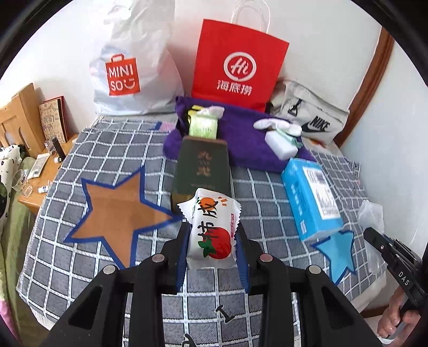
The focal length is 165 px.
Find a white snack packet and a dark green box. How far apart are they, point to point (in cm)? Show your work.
White snack packet: pixel (211, 229), depth ≈ 10.6 cm
Dark green box: pixel (204, 171), depth ≈ 22.6 cm
Offset across the image ≈ 5.0 cm
Depth offset = 22.6 - 10.6 = 12.0 cm
Total distance = sqrt(offset across the image^2 + depth offset^2) = sqrt(5.0^2 + 12.0^2) = 13.0 cm
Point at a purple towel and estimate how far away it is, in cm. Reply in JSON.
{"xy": [246, 144], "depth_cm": 37.6}
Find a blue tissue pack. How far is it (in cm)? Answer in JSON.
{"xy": [310, 198], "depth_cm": 24.7}
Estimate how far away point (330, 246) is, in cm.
25.6
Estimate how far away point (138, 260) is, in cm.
19.1
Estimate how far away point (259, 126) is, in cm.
41.2
